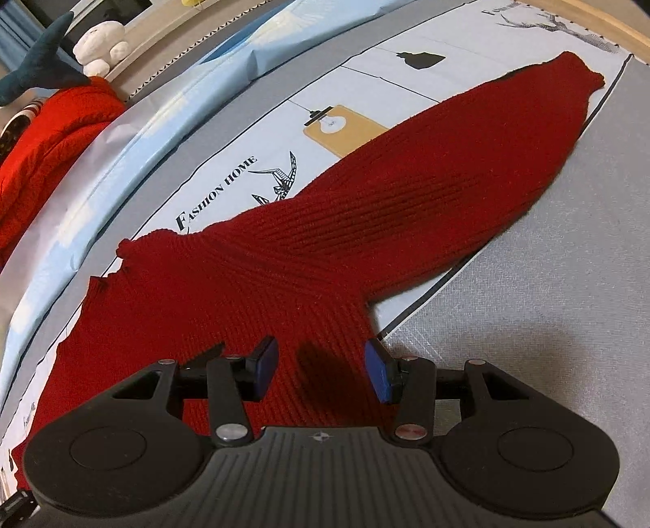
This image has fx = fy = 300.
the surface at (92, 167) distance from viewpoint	0.482 m
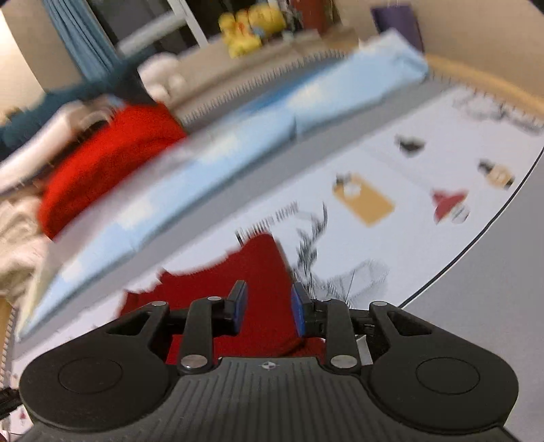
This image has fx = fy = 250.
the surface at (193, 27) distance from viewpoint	1.445 m
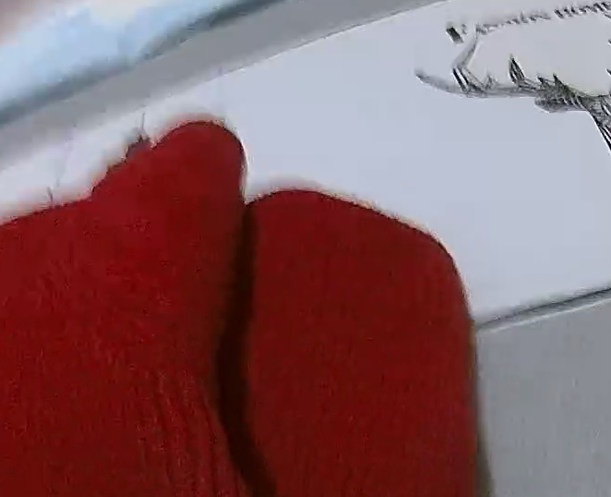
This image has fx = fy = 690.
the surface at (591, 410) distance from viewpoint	0.235 m
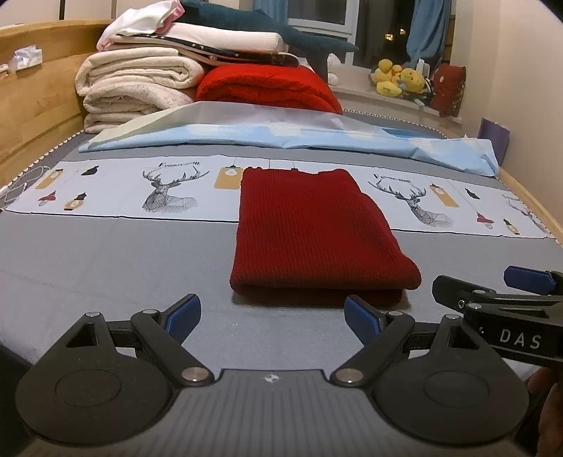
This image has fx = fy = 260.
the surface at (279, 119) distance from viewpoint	0.936 m
